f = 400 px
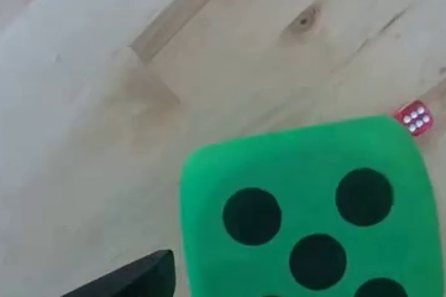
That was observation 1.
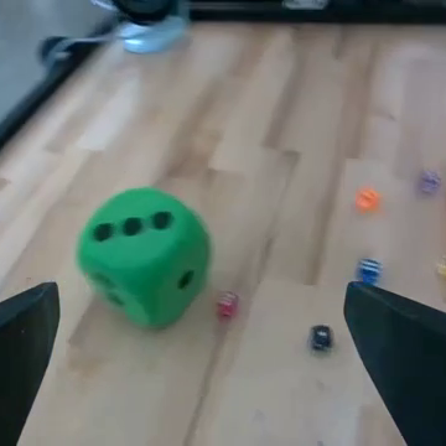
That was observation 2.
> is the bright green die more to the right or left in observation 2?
left
